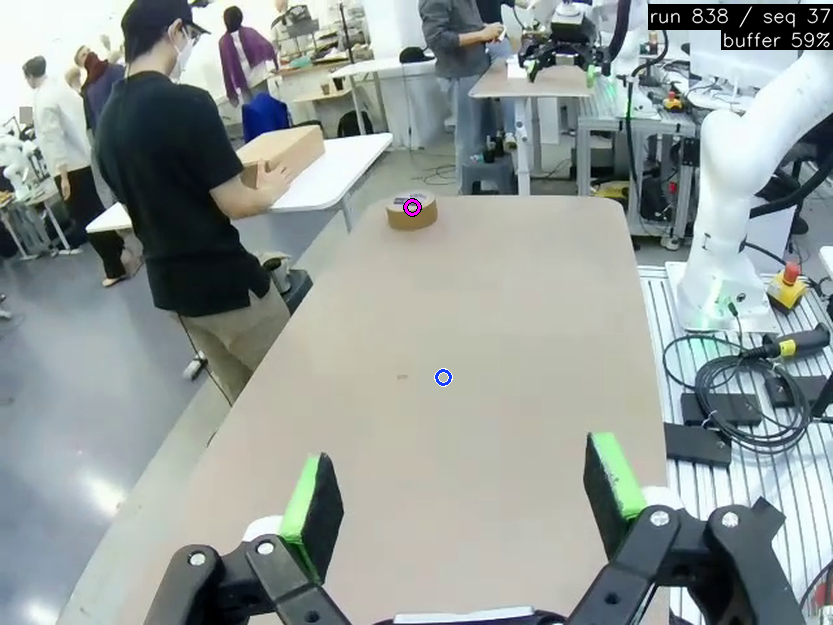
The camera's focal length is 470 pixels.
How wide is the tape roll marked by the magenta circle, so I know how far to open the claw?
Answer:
10.3 cm.
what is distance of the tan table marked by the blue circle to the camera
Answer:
64.0 cm.
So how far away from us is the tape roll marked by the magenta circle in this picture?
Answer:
95.1 cm.
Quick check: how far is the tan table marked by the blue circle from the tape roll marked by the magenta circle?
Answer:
44.2 cm.
